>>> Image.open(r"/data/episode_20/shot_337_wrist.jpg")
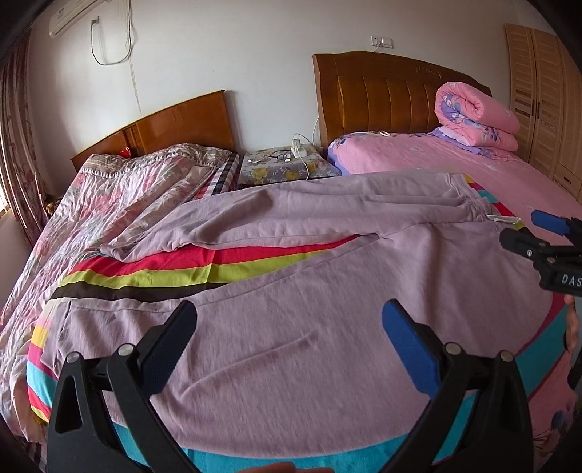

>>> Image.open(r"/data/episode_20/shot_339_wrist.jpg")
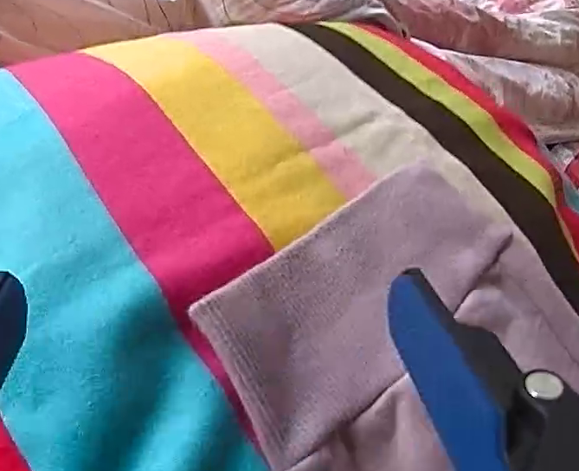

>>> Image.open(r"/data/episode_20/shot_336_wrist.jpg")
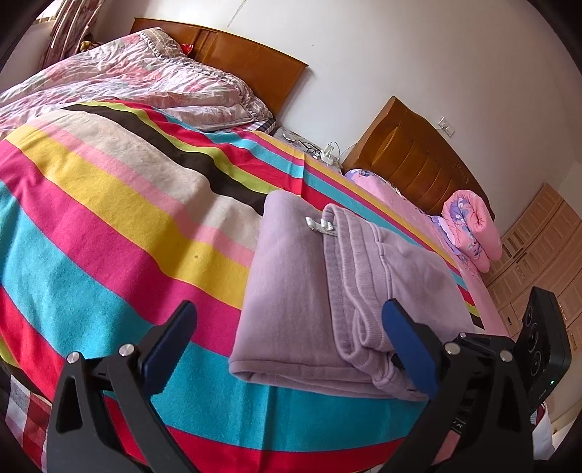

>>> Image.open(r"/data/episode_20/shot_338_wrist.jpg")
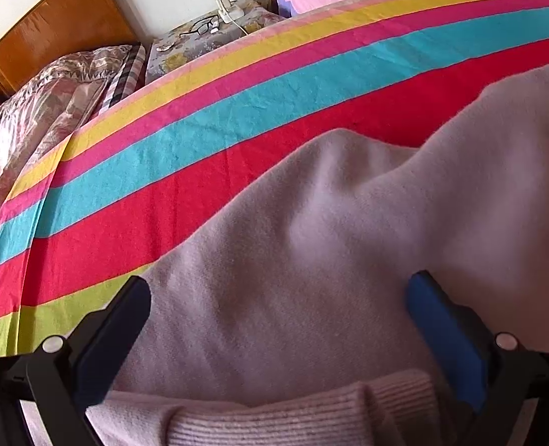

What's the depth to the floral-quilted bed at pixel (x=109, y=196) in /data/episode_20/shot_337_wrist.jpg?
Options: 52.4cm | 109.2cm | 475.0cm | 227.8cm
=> 109.2cm
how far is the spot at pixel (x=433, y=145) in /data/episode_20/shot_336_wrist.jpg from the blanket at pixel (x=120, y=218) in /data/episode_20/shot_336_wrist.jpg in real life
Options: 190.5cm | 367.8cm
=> 190.5cm
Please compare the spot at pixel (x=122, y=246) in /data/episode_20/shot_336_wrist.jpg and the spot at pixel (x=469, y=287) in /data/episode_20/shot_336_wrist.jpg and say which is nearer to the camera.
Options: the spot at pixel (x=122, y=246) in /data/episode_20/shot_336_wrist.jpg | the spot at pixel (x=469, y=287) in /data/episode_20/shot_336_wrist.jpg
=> the spot at pixel (x=122, y=246) in /data/episode_20/shot_336_wrist.jpg
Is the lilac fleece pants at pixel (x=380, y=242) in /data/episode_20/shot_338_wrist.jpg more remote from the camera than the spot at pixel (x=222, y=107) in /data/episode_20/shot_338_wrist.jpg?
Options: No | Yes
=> No
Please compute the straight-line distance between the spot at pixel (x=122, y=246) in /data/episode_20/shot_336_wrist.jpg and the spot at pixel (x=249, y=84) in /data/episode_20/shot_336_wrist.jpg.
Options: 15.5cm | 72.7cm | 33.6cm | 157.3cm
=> 157.3cm
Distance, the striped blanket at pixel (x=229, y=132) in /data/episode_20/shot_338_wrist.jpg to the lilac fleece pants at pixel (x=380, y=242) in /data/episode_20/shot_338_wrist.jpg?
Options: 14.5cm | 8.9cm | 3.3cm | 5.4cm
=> 14.5cm
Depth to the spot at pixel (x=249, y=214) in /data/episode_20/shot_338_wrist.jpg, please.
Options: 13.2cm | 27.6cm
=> 13.2cm
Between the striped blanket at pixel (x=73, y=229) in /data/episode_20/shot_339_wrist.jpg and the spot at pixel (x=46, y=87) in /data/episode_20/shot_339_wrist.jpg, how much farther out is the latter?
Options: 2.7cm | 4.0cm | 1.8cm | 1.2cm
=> 4.0cm
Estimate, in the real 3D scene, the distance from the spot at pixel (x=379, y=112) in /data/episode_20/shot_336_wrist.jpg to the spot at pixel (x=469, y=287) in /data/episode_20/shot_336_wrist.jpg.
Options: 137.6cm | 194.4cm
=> 137.6cm
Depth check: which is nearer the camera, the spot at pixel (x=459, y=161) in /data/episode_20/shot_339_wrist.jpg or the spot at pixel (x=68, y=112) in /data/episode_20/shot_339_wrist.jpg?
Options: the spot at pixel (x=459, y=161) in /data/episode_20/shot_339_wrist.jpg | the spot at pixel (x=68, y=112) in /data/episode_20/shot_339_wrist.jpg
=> the spot at pixel (x=68, y=112) in /data/episode_20/shot_339_wrist.jpg
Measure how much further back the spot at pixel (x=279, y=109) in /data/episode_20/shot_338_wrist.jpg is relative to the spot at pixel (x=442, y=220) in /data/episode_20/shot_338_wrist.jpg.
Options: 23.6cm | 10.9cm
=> 10.9cm
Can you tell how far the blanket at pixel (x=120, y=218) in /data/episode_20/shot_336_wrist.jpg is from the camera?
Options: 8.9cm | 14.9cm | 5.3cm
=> 14.9cm
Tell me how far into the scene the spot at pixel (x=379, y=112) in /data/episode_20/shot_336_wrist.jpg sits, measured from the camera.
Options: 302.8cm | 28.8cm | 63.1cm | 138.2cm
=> 138.2cm
